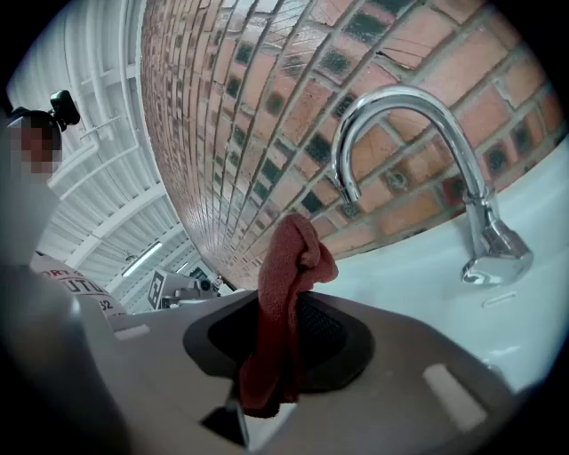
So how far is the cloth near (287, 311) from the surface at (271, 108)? The distance separating the cloth near (287, 311) and the surface at (271, 108) is roughly 30.8 centimetres.
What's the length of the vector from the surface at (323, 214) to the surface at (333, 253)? Measured point to point, the surface at (323, 214) and the surface at (333, 253) are 12.7 centimetres apart.
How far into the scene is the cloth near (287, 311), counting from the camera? The cloth near (287, 311) has a depth from the camera of 9.2 centimetres.
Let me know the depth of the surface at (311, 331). The camera sees the surface at (311, 331) at a depth of 7.9 centimetres.
